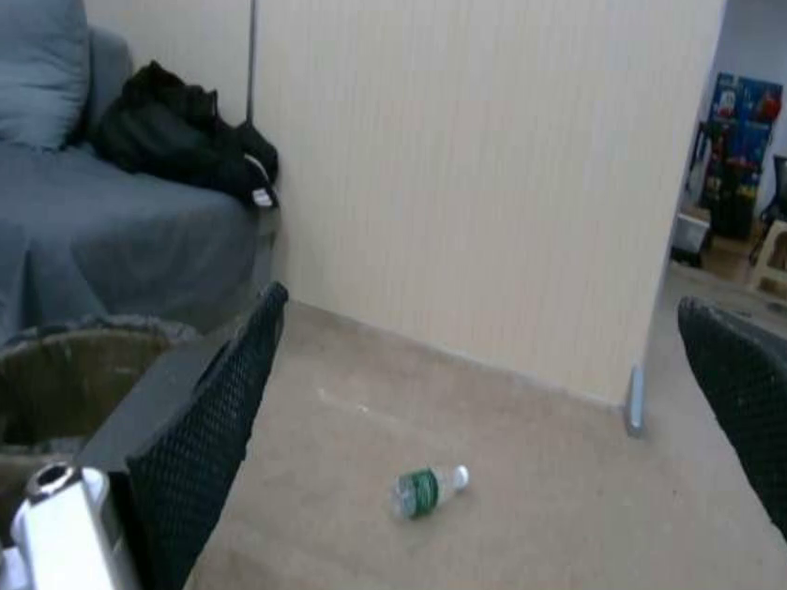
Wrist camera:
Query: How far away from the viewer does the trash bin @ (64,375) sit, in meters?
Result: 0.575
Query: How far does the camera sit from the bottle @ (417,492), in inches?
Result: 31.9
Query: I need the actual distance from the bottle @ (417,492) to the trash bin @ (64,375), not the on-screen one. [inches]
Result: 20.5
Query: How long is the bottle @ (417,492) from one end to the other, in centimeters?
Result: 15.3
